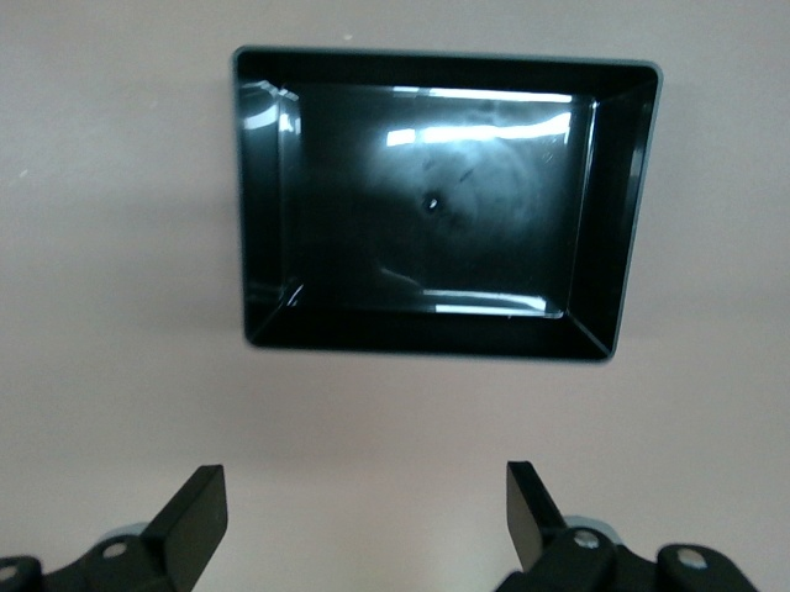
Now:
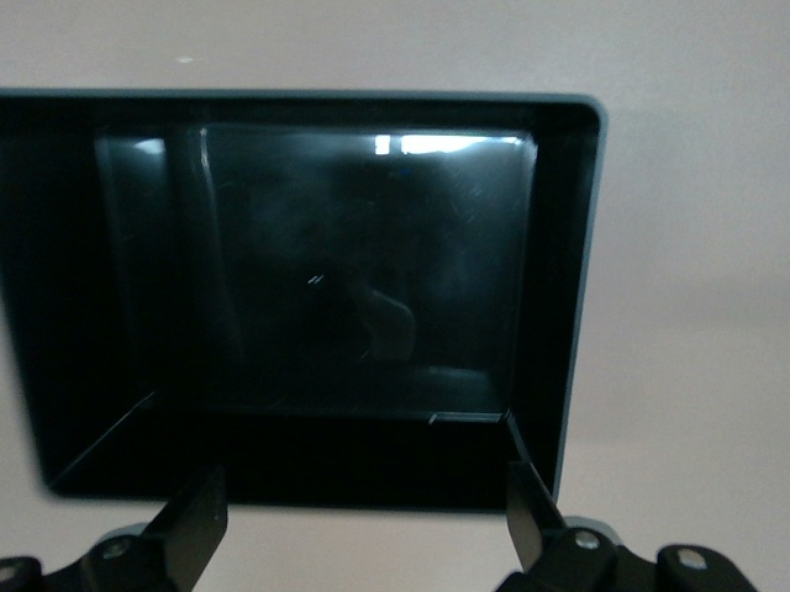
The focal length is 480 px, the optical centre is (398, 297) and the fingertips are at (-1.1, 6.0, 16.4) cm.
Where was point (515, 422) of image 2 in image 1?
[575, 315]
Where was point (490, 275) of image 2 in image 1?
[559, 204]
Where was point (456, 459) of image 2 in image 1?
[535, 335]
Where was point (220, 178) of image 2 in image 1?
[366, 125]
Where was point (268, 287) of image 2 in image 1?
[393, 209]
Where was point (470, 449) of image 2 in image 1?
[544, 330]
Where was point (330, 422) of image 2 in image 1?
[432, 315]
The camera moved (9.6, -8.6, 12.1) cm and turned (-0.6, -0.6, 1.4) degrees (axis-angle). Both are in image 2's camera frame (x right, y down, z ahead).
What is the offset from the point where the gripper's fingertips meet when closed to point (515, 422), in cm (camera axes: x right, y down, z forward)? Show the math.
Same point in image 1: (575, 315)
Lens distortion: small
Corrected for the turn = (575, 315) rotated by (0.6, 0.6, -1.4) degrees = (581, 306)
Parallax in y = 306 - 422 = -116 px
Pixels from centre = 306 - 297 = 9 px
Depth = (focal length * move down - pixels from centre * move ahead) / parallax = (480 * (-8.6) - 9 * 12.1) / (-116) = (-4128 - 108.9) / (-116) = -4236.9 / (-116) = 36.5 cm
Right of the camera = (x - centre x) * depth / focal length = (515 - 398) * 36.5 / 480 = 8.9 cm
Down from the camera = (y - centre y) * depth / focal length = (422 - 297) * 36.5 / 480 = 9.5 cm
From the fingertips = (right, down, depth) - fingertips = (8.9, 9.5, 36.5) - (-1.1, 6.0, 16.4) = (10.0, 3.5, 20.1) cm
Would closing now pinch that exact spot? no
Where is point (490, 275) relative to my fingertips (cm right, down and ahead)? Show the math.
Same point in image 1: (559, 204)
Lens distortion: small
Corrected for the turn = (559, 204) rotated by (0.6, 0.6, -1.4) degrees = (563, 194)
Parallax in y = 194 - 275 = -81 px
Pixels from centre = 194 - 297 = -103 px
Depth = (focal length * move down - pixels from centre * move ahead) / parallax = (480 * (-8.6) - (-103) * 12.1) / (-81) = (-4128 - (-1246.3)) / (-81) = -2881.7 / (-81) = 35.6 cm
Right of the camera = (x - centre x) * depth / focal length = (490 - 398) * 35.6 / 480 = 6.8 cm
Down from the camera = (y - centre y) * depth / focal length = (275 - 297) * 35.6 / 480 = -1.6 cm
From the fingertips = (right, down, depth) - fingertips = (6.8, -1.6, 35.6) - (-1.1, 6.0, 16.4) = (7.9, -7.6, 19.2) cm
Would closing now pinch that exact spot? no
